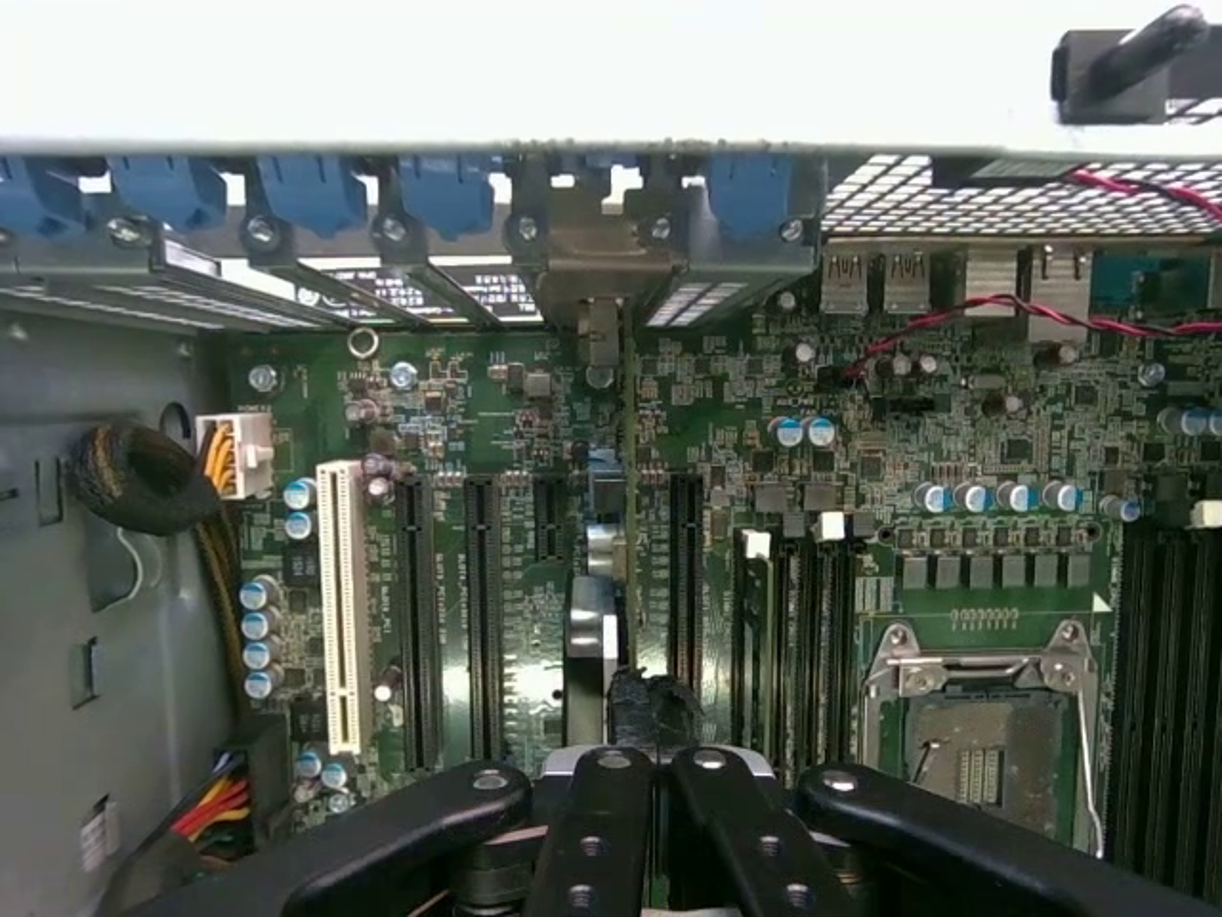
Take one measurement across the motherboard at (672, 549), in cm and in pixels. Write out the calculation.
Actual size ≈ 27.7 cm
Opposite edges: (243, 536), (1138, 564)
Size in the image = sqrt((1138 - 243)^2 + (564 - 536)^2) = 895 px
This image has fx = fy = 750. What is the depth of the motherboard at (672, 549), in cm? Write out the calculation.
Distance = focal length * actual size / size in the image = 750 * 27.7 / 895 = 23.2 cm
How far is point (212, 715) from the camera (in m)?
0.22
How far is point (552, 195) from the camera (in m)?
0.11
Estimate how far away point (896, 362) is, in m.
0.22
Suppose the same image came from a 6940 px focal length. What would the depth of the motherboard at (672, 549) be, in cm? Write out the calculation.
Distance = focal length * actual size / size in the image = 6940 * 27.7 / 895 = 214.8 cm
